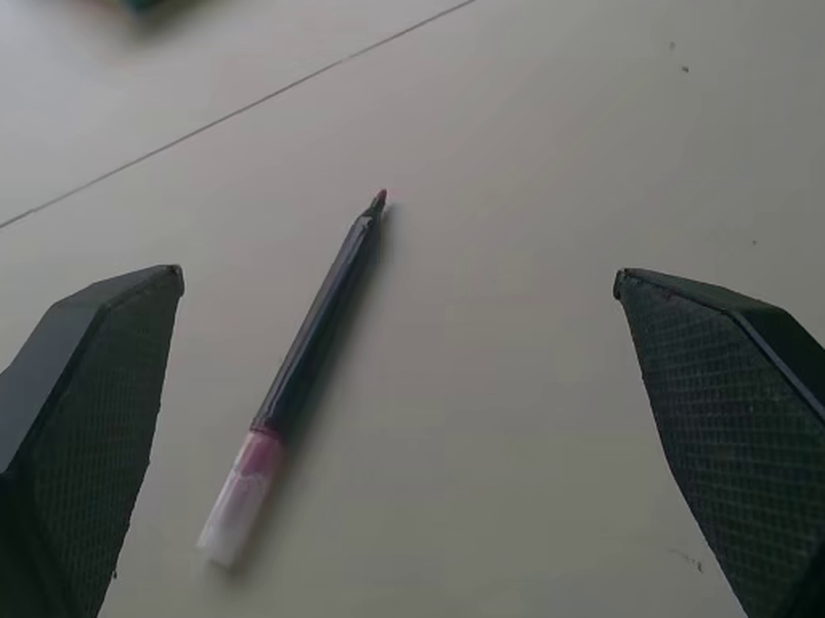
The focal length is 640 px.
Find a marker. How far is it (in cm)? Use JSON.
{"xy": [265, 447], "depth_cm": 18.7}
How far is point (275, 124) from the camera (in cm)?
30.5
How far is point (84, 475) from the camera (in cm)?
6.7
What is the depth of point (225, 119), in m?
0.316
